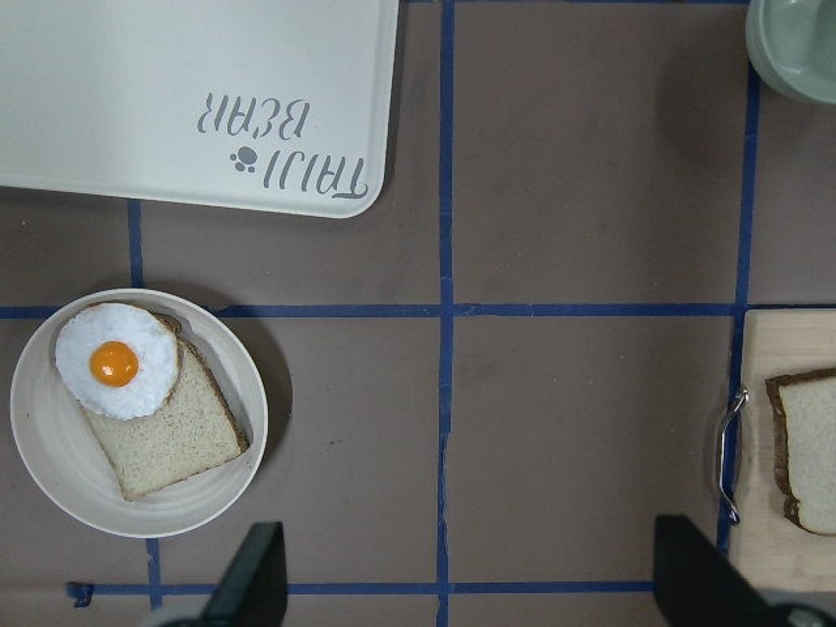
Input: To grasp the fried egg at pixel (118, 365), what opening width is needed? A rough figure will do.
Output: Around 0.09 m
